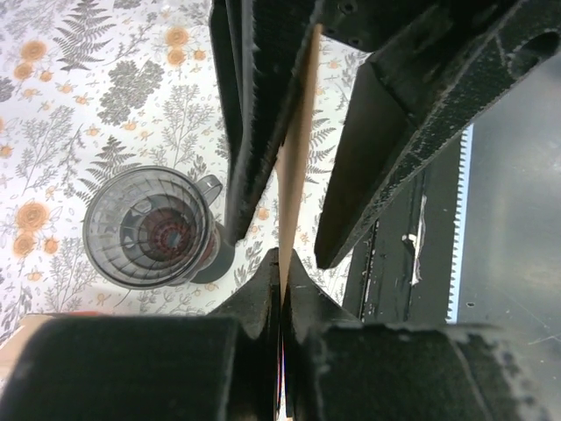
Q1. Tell me the distance from the camera to the spot at (76, 333).
[A] 1.0 cm
[B] 1.8 cm
[C] 3.3 cm
A1. C

Q2. Not the pixel distance, the real one: how far is the spot at (227, 291) from the spot at (369, 50)?
[A] 40.4 cm
[B] 81.1 cm
A2. A

Q3. Depth to the spot at (100, 155), please.
[A] 52.3 cm
[B] 21.4 cm
[C] 81.9 cm
[D] 33.4 cm
A3. A

